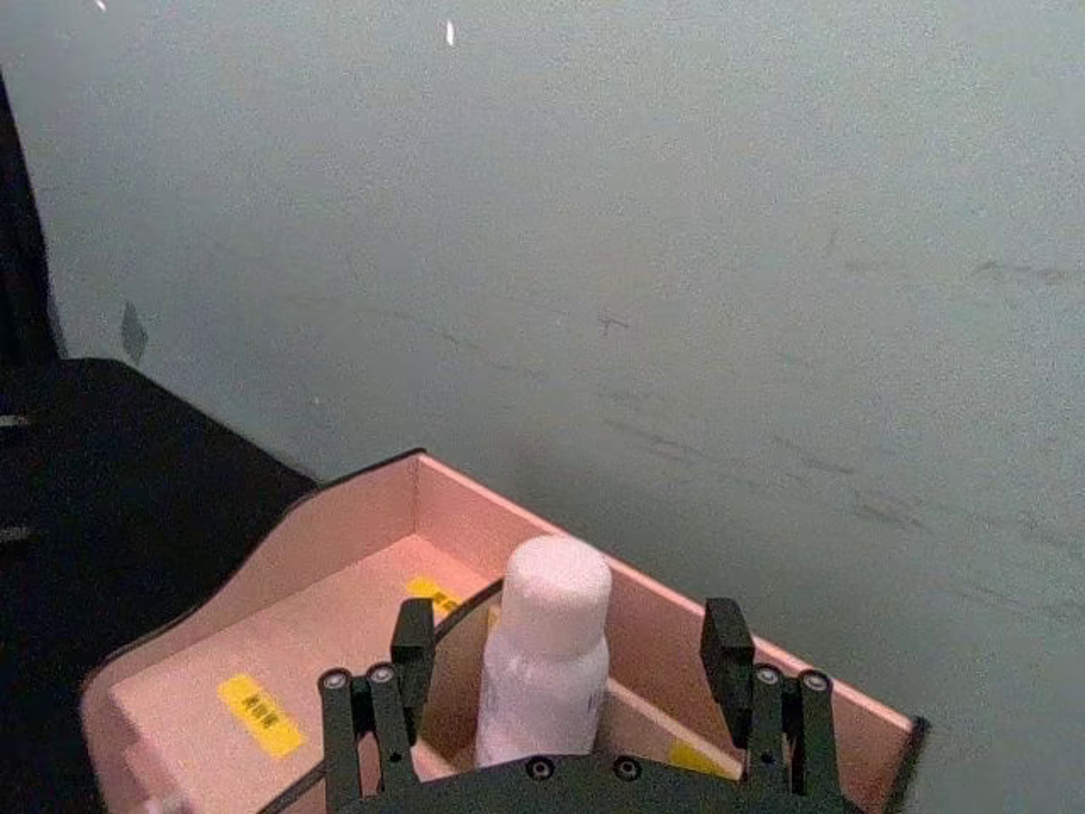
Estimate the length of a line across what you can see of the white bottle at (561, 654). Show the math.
Physical span ≈ 4.2 cm
Edges: (486, 648), (607, 659)
Apparent span = √((607 - 486)² + (659 - 648)²) = 121 px
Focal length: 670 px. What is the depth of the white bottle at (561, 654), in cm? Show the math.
Distance from the camera = focal length · physical span / apparent span = 670 · 4.2 / 121 = 23.3 cm
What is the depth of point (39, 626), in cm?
41.8
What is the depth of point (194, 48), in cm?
53.4
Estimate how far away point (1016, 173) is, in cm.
24.9
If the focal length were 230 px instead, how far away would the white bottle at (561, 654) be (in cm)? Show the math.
Distance from the camera = focal length · physical span / apparent span = 230 · 4.2 / 121 = 8.0 cm
